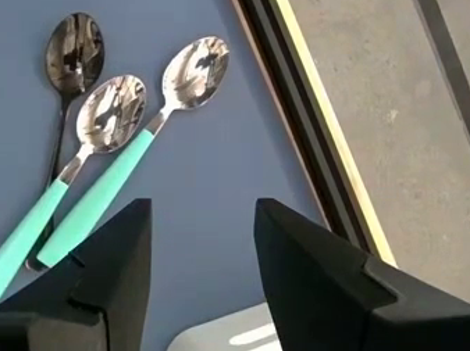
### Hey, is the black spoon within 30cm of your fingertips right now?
Yes.

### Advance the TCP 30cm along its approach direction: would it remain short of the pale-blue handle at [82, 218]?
No.

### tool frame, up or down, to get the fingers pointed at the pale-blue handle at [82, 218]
Down.

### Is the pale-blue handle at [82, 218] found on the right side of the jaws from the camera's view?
No.

